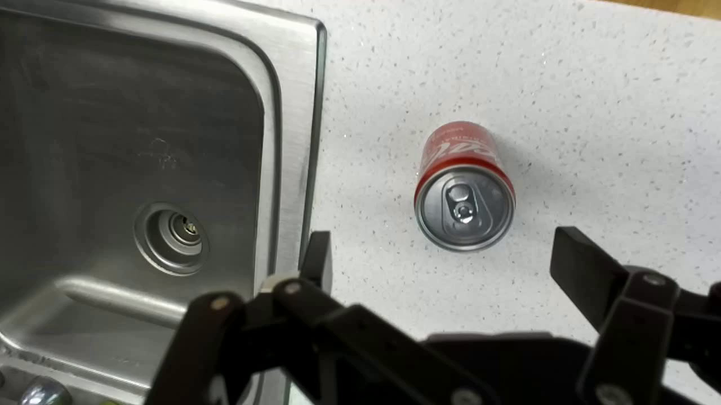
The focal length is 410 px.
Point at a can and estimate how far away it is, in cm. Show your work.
Pixel: (464, 200)
Edge pixels: (417, 186), (512, 186)
Span in pixels = 512 - 417 = 95 px
Actual span ≈ 5.0 cm
Distance = focal length · actual span / span in pixels = 410 · 5.0 / 95 = 21.6 cm
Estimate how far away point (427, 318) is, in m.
0.389
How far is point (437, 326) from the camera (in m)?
0.390
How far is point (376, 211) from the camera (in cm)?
35.5
